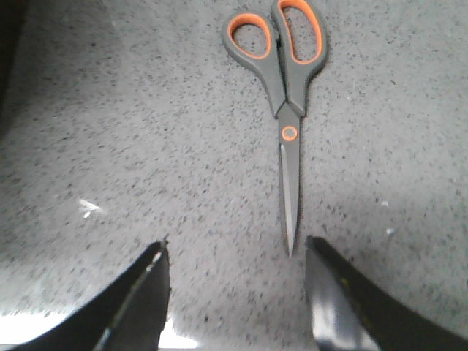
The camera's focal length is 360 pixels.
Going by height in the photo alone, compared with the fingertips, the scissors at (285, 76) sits higher.
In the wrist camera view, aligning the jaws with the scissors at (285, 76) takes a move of 38 mm to the right and 41 mm up.
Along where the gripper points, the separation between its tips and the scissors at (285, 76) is 174 mm.
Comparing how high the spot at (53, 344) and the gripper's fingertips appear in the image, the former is lower.
